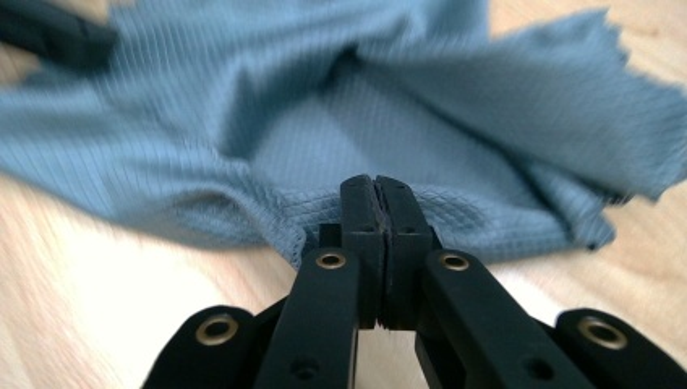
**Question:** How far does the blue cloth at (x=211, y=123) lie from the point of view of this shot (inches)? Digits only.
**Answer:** 4.7

